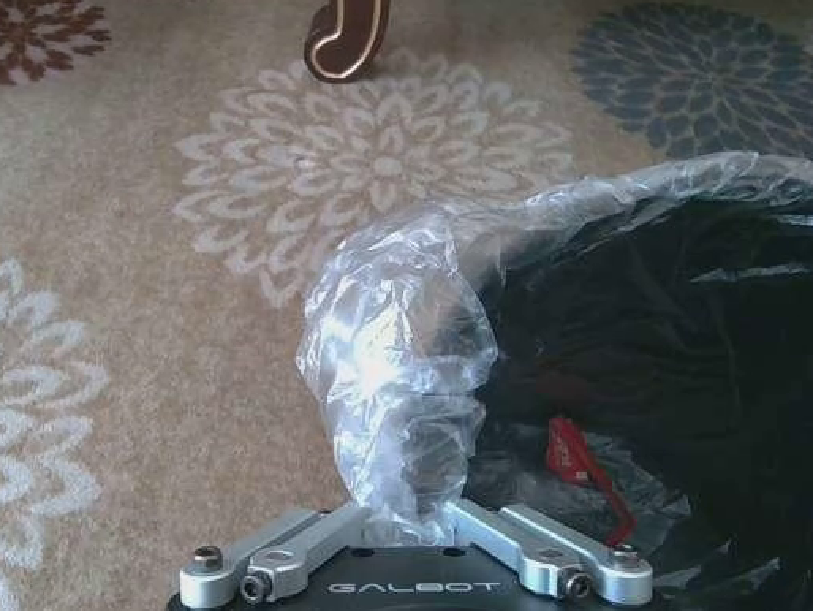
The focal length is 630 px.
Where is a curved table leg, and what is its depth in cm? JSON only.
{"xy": [347, 29], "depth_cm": 69.5}
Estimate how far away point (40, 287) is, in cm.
56.3
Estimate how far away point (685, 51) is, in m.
0.833
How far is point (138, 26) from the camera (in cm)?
78.7
